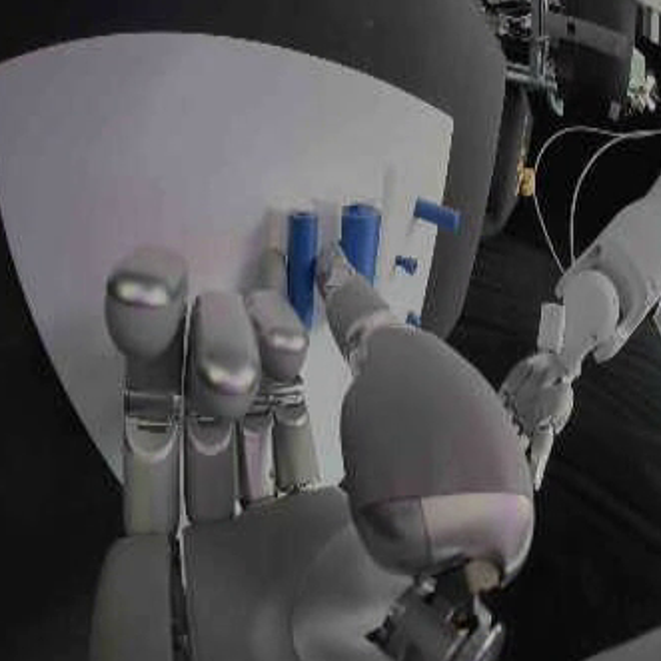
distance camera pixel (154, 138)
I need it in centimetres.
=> I'd say 7.7 centimetres.
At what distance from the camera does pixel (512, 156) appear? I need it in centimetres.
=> It's roughly 105.6 centimetres from the lens.
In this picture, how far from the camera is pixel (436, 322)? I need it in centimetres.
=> Roughly 53.5 centimetres.
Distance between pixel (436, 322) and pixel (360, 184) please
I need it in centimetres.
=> About 41.3 centimetres, straight-line.
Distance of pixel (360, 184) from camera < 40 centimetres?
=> Yes.
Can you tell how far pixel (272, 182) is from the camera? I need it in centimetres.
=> I'd estimate 12.5 centimetres.
